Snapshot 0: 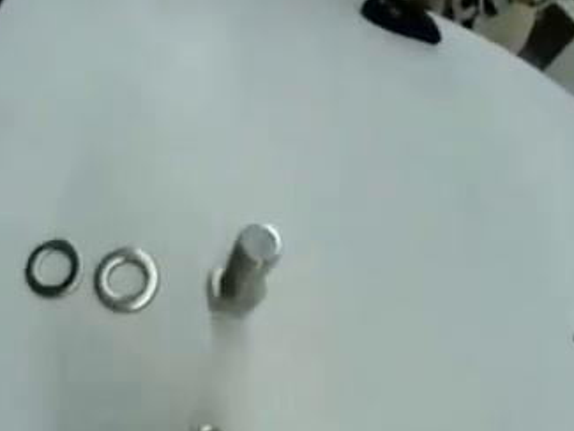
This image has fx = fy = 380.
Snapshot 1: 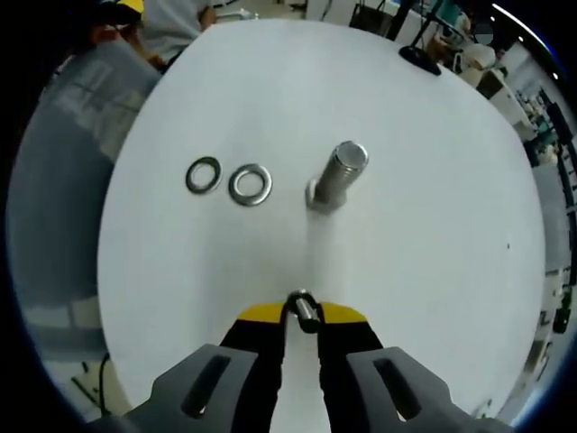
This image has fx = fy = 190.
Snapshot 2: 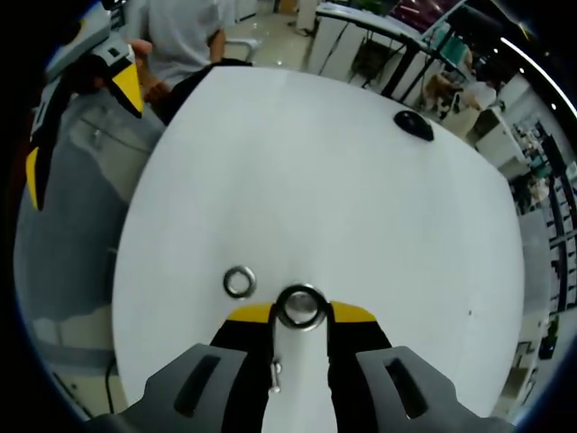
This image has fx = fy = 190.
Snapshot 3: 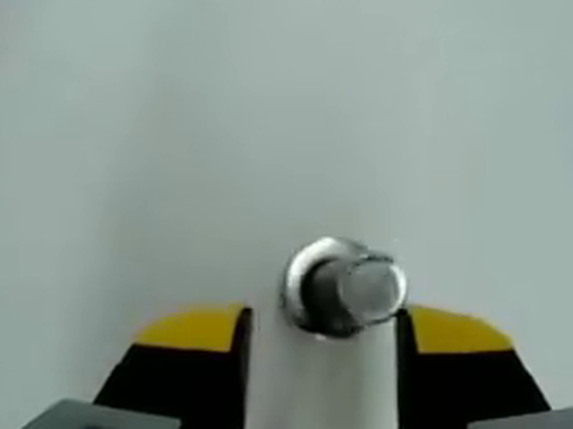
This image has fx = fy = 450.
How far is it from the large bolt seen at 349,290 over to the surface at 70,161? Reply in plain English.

That's roughly 12.8 centimeters.

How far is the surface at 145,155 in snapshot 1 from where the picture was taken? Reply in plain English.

14.7 centimeters.

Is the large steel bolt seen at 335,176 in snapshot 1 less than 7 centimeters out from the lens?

No.

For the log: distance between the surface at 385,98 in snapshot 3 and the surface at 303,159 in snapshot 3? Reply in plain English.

roughly 4.5 centimeters

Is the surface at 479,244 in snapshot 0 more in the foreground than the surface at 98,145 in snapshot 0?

No.

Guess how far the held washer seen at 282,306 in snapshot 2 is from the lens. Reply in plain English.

The held washer seen at 282,306 in snapshot 2 sits about 11.5 centimeters away.

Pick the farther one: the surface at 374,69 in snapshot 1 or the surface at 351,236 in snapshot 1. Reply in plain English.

The surface at 374,69 in snapshot 1 is the farther one.

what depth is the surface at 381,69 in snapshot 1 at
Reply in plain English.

That's 20.1 centimeters.

